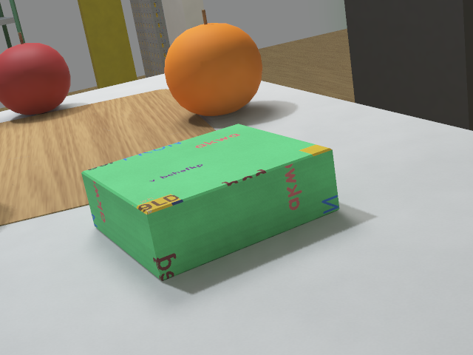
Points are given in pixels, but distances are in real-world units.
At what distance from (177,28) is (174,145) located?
188.4 centimetres

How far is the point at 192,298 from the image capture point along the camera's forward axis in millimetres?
234

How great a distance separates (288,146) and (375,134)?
11.1 cm

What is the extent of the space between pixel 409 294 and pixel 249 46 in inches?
11.16

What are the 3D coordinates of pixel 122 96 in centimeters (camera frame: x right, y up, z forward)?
(-10.7, 7.6, 62.8)

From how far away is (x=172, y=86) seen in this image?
467 mm

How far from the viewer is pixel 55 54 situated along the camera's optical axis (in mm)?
590

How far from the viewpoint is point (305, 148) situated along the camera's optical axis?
283 millimetres

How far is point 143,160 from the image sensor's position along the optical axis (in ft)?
1.004

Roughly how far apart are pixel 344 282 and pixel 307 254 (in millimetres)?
27

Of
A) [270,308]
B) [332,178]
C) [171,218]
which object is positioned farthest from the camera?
[332,178]

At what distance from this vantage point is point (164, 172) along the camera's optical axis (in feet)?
0.927

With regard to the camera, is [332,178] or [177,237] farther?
[332,178]

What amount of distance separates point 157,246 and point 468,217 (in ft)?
0.394

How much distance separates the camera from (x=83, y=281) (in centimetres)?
26.1

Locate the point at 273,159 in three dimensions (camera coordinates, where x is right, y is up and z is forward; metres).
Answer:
(0.015, 0.007, 0.276)

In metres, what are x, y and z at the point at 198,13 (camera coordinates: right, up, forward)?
(-0.118, 0.507, 2.066)

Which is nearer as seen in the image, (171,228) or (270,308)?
(270,308)

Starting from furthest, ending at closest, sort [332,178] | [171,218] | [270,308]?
[332,178], [171,218], [270,308]

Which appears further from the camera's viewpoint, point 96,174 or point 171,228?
point 96,174

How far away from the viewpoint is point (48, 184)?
392 mm

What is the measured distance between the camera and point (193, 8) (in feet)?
6.745

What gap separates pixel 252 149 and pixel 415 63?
7.598ft
